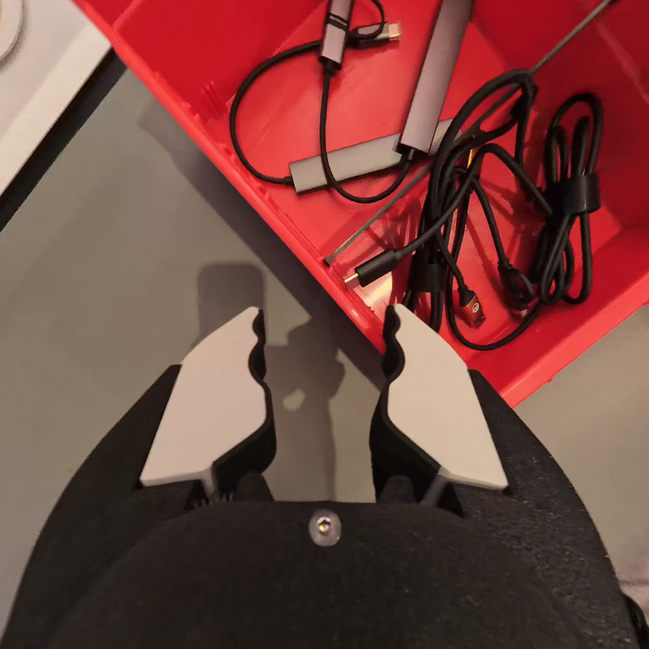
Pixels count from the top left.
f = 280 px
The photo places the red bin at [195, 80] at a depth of 17 cm.
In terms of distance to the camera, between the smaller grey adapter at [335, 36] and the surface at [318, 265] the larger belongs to the smaller grey adapter at [335, 36].
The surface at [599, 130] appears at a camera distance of 17 cm.
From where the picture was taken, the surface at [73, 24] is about 19 cm away.
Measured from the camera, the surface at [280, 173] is 21 cm away.
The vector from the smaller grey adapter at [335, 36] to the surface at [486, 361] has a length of 24 cm.
